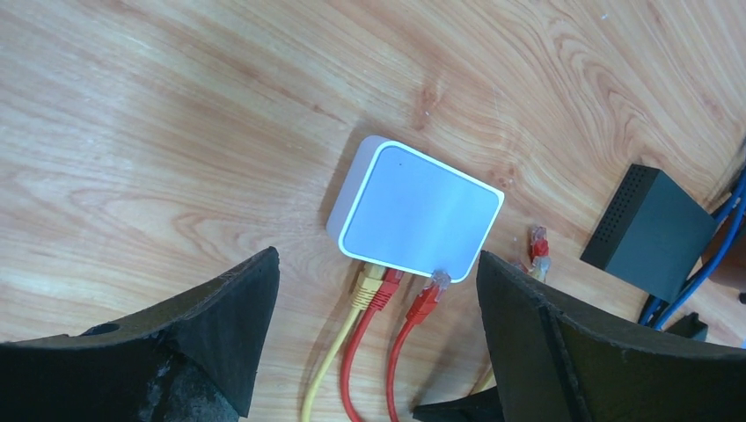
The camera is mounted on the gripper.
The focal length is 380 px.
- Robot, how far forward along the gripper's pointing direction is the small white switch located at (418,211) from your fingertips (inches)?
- approx. 2.5 in
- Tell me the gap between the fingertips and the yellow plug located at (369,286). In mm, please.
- approx. 92 mm
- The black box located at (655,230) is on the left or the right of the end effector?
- right
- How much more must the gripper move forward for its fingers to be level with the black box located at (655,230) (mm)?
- approx. 127 mm
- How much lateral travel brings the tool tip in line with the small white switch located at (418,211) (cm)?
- right by 2.4 cm
